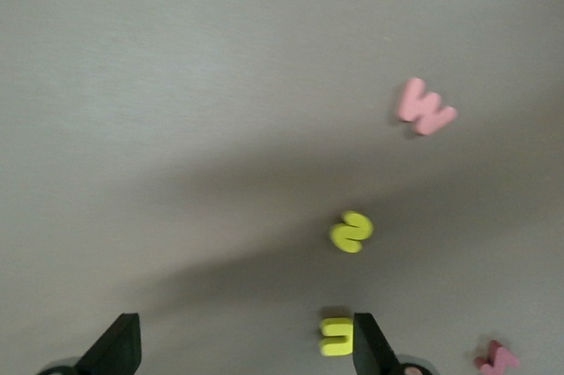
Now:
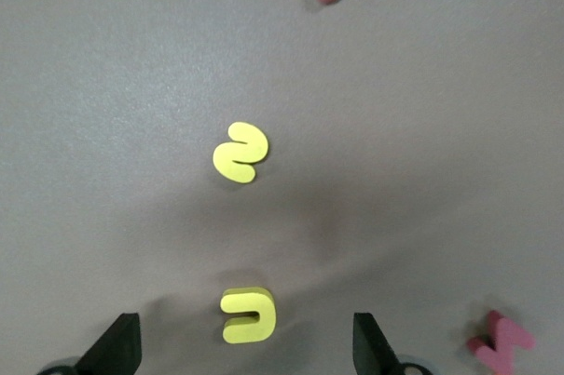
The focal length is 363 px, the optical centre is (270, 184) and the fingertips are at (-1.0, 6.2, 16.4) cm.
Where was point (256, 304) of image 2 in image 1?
[346, 331]
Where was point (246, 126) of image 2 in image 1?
[359, 216]
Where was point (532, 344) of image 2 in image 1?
[519, 364]
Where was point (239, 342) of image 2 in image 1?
[331, 355]
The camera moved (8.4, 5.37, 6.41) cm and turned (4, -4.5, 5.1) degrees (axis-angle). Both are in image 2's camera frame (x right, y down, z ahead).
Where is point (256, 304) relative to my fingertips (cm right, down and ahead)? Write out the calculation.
Same point in image 1: (346, 331)
Lens distortion: small
Without the rotation = (346, 331) rotated by (-4, 4.5, -5.1) degrees = (394, 356)
Disparity in x = 394 − 256 = 138 px
Pixels from centre = 394 − 270 = 124 px
Depth = (focal length × move right − pixels from centre × move ahead) ÷ disparity = (363 × 8.4 − 124 × 6.41) ÷ 138 = (3049.2 − 794.84) ÷ 138 = 2254.36 ÷ 138 = 16.3 cm
Right of the camera = (x − centre x) × depth ÷ focal length = (256 − 270) × 16.3 ÷ 363 = -0.6 cm
Down from the camera = (y − centre y) × depth ÷ focal length = (304 − 184) × 16.3 ÷ 363 = 5.4 cm
Offset = (right, down, depth) − fingertips = (-0.6, 5.4, 16.3) − (-1.0, 6.2, 16.4) = (0.4, -0.8, -0.1) cm
Is that point where the fingertips would close? yes
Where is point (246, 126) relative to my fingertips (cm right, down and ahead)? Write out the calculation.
Same point in image 1: (359, 216)
Lens distortion: small
Without the rotation = (359, 216) rotated by (-4, 4.5, -5.1) degrees = (394, 233)
Disparity in x = 394 − 246 = 148 px
Pixels from centre = 394 − 270 = 124 px
Depth = (focal length × move right − pixels from centre × move ahead) ÷ disparity = (363 × 8.4 − 124 × 6.41) ÷ 148 = (3049.2 − 794.84) ÷ 148 = 2254.36 ÷ 148 = 15.2 cm
Right of the camera = (x − centre x) × depth ÷ focal length = (246 − 270) × 15.2 ÷ 363 = -1.0 cm
Down from the camera = (y − centre y) × depth ÷ focal length = (126 − 184) × 15.2 ÷ 363 = -2.4 cm
Offset = (right, down, depth) − fingertips = (-1.0, -2.4, 15.2) − (-1.0, 6.2, 16.4) = (0.0, -8.6, -1.2) cm
Is that point where the fingertips would close? no
